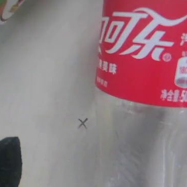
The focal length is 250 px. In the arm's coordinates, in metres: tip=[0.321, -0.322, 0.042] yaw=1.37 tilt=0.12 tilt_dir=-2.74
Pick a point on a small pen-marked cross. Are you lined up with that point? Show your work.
Small pen-marked cross: at (83, 123)
Spot straight below the gripper: (117, 115)
Error right in the image ≈ -0.025 m
Error up in the image ≈ -0.008 m
Image right, in the arm's axes = (cos(yaw), sin(yaw)) = (cos(1.37), sin(1.37)) = (0.199, 0.980)
Image up, in the arm's axes = (-sin(yaw), cos(yaw)) = (-0.980, 0.199)
Move = error right × image right + error up × image up = -0.025 × (0.199, 0.980) + (-0.008) × (-0.980, 0.199) = (0.003, -0.026) m
Target = tip + move = (0.321, -0.322) + (0.003, -0.026) = (0.324, -0.348) m
Length of the move = √(0.003² + (-0.026)²) = 0.026 m
Lined up (within 0.02 m)? 0.026 ≥ 0.02, so no
